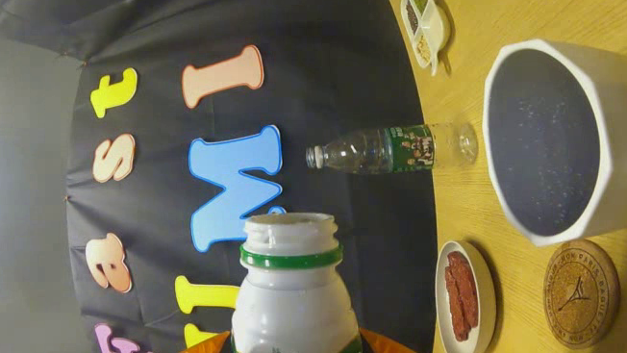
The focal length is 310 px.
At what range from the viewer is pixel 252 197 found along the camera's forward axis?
2.660 feet

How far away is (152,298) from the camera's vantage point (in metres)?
0.840

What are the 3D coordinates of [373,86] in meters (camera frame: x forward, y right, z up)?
(0.774, 0.155, 0.269)

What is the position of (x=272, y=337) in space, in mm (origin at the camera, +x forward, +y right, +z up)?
(92, -13, -61)

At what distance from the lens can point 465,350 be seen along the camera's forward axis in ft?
1.115

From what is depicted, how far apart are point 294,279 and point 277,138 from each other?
0.735 m

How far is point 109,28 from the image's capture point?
78.8cm

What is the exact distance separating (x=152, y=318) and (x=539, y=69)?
43.95 inches

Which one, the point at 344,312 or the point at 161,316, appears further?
the point at 161,316

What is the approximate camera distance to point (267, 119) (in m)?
0.821

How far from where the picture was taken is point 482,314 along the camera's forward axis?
11.27 inches

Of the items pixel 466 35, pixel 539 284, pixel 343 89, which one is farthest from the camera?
pixel 343 89

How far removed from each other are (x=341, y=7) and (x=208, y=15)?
1.289 ft

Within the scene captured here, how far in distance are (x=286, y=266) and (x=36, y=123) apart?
1.472m

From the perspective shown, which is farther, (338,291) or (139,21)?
(139,21)

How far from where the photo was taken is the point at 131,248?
0.876 m

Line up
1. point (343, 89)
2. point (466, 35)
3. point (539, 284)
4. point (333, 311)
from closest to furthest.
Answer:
point (333, 311) → point (539, 284) → point (466, 35) → point (343, 89)

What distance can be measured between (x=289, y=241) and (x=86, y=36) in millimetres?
1207

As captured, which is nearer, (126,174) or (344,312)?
(344,312)

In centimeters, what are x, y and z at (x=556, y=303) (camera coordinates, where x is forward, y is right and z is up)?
(18.7, 21.0, -11.4)

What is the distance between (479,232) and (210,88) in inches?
31.34

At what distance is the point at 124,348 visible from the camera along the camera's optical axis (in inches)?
32.63

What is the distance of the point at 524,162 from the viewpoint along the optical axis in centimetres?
11.1
